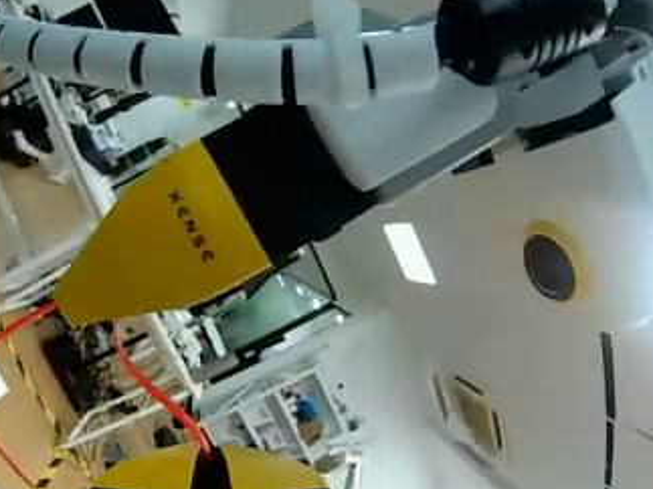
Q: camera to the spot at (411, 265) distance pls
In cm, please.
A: 389.4 cm.
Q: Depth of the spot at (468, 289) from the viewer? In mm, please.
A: 3145 mm.
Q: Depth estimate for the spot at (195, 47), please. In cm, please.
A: 5.0 cm.
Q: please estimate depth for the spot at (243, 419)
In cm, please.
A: 417.3 cm.
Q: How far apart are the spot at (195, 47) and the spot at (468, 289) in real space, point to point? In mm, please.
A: 3309 mm.
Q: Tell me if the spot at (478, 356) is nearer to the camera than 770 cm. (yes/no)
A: Yes.
